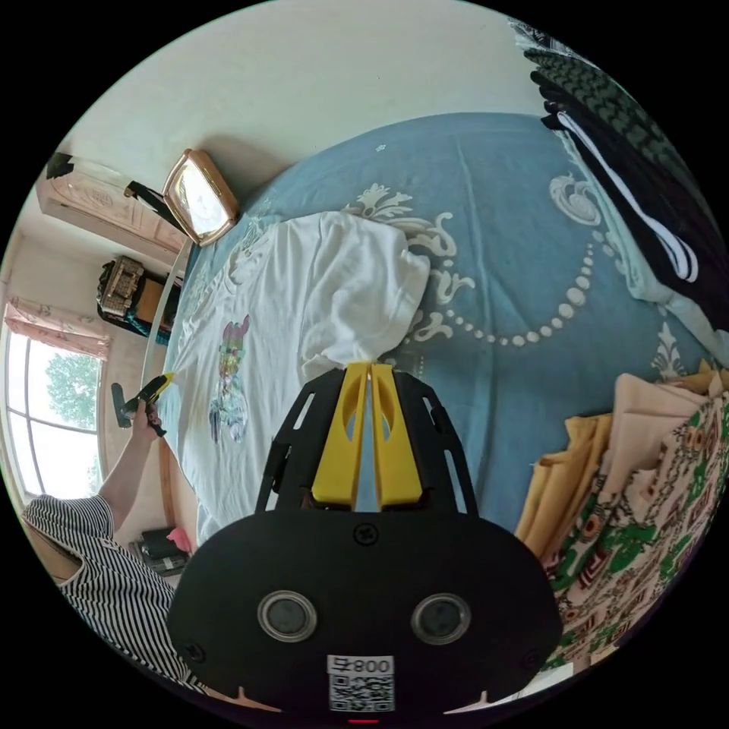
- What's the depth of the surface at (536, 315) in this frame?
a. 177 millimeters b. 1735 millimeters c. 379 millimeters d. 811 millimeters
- a
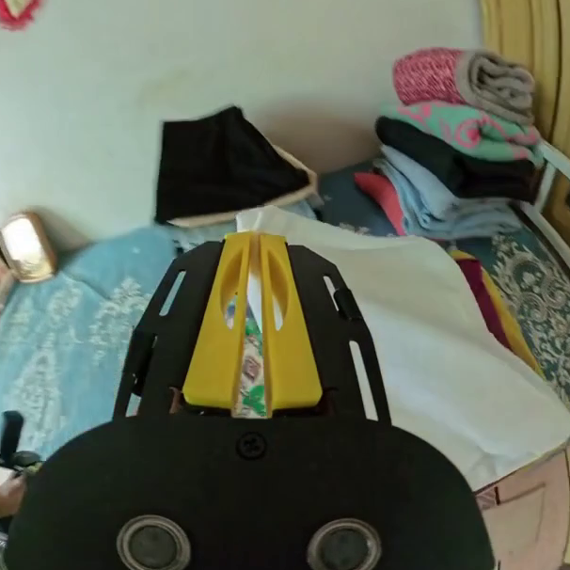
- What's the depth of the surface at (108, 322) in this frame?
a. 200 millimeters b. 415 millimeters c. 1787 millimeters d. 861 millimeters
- d
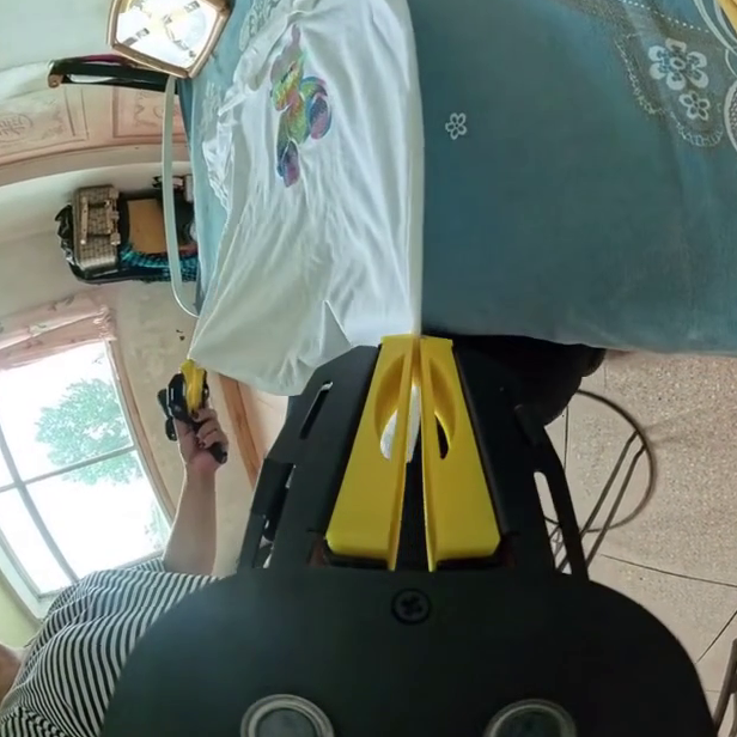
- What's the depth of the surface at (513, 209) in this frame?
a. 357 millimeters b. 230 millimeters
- b
